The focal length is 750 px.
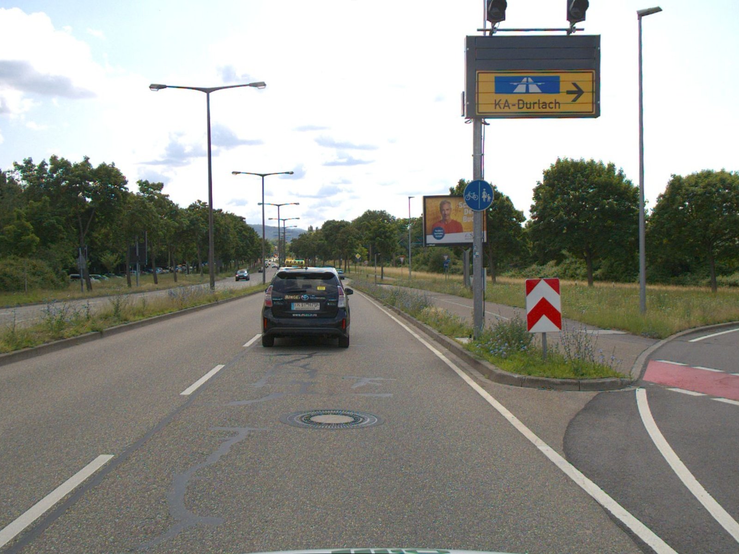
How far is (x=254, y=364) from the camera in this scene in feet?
40.4

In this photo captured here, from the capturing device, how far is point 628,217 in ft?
225

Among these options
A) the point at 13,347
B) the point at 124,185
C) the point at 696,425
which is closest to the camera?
the point at 696,425

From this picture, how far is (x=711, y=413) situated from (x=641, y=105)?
15.2m

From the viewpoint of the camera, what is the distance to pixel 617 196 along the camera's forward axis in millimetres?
68073

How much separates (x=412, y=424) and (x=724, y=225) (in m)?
61.4

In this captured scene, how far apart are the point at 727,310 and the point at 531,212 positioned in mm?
51051

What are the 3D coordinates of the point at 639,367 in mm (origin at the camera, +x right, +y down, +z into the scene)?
(4482, 1437, 12515)

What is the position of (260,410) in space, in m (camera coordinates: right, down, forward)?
(-1.20, 1.41, 8.24)

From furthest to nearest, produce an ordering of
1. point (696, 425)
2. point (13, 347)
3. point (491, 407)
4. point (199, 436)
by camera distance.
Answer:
point (13, 347) > point (491, 407) > point (696, 425) > point (199, 436)

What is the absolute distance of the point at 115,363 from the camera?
12.4 metres

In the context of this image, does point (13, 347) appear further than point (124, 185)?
No

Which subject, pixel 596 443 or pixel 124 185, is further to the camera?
pixel 124 185

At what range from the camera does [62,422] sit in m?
7.46

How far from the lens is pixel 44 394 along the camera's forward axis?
30.1 feet

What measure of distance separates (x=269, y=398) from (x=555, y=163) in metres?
68.1

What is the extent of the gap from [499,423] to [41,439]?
4415 millimetres

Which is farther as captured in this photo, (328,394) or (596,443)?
(328,394)

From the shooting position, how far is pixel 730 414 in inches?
341

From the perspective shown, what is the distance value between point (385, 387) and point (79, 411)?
394cm

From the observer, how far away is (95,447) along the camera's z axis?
6.42 m

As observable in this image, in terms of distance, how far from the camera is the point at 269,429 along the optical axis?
7.25m

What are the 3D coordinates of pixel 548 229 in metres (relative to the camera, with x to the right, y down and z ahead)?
(17.25, -4.39, 72.45)
